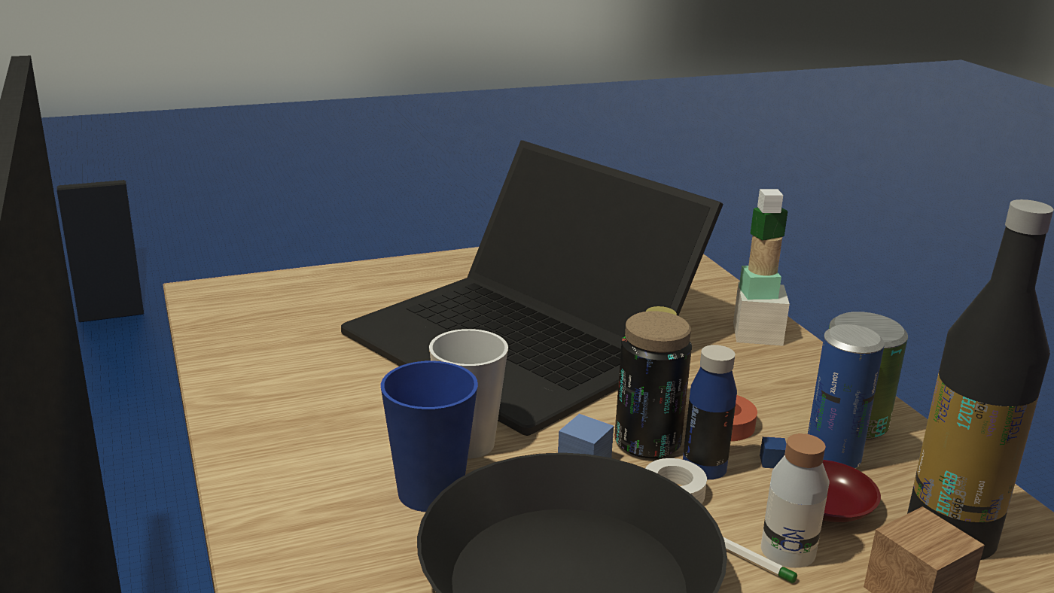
Input: What depth does the camera see the block @ (769, 224) at?
Output: About 118 cm from the camera.
Input: What's the depth of the surface at (726, 360) in this frame?
Output: Maybe 93 cm.
Input: Tell me the distance from the camera to the bottle @ (711, 412).
Output: Close to 94 cm.
Input: Tell me the distance from the viewpoint to the cube @ (761, 319).
Output: Depth: 121 cm.
Input: What is the distance between the camera and the surface at (233, 226)?
Output: 363 cm from the camera.
Input: which is deeper the surface at (281, 159) or the surface at (463, 366)
Output: The surface at (281, 159).
Input: The surface at (741, 122) — depth?
Output: Roughly 506 cm from the viewpoint.
Input: How far does the surface at (501, 263) lie from the point of view of this shot?
Output: About 132 cm.
